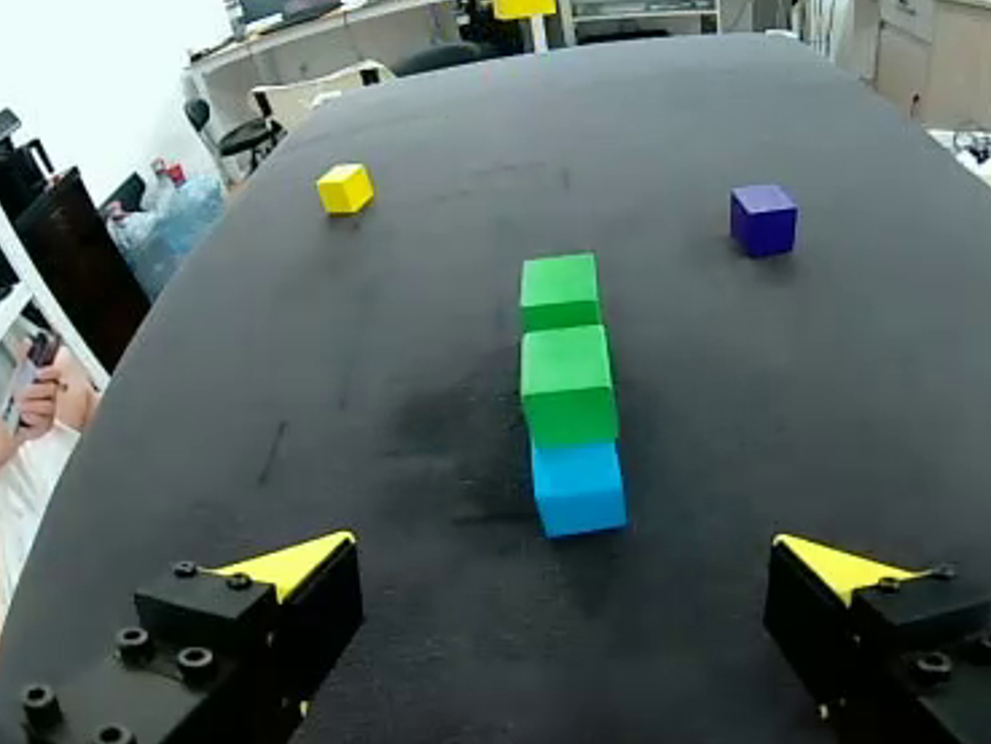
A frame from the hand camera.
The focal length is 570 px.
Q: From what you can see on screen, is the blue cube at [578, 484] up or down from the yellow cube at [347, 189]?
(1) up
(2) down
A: (2) down
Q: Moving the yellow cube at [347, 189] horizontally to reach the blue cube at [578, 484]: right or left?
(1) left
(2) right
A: (2) right
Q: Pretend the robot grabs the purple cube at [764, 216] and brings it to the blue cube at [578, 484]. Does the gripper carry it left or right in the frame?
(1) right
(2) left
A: (2) left
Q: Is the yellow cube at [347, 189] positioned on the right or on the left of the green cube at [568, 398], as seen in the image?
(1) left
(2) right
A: (1) left
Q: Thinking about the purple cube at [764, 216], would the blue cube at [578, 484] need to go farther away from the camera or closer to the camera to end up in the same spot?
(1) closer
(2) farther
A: (2) farther
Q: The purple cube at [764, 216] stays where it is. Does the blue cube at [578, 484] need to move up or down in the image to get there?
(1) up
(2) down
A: (1) up
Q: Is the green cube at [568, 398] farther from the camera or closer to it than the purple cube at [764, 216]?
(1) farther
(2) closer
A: (2) closer
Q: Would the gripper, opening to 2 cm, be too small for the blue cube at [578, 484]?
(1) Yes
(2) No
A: (1) Yes
